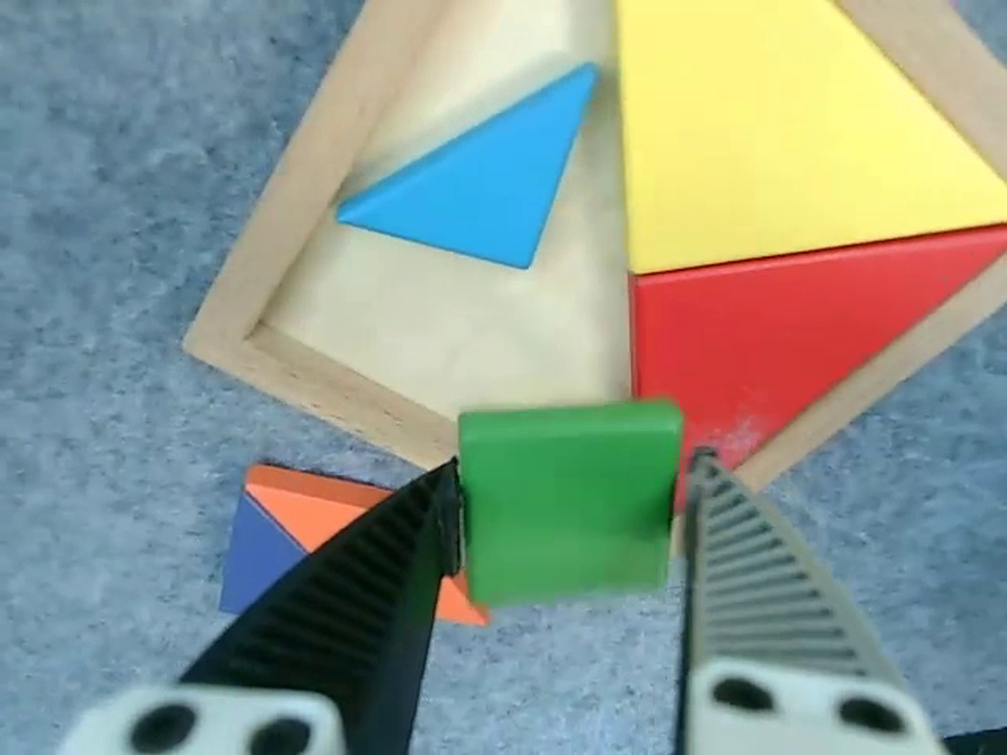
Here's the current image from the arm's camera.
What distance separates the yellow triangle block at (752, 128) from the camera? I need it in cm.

11.1 cm

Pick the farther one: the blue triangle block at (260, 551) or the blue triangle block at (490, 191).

the blue triangle block at (260, 551)

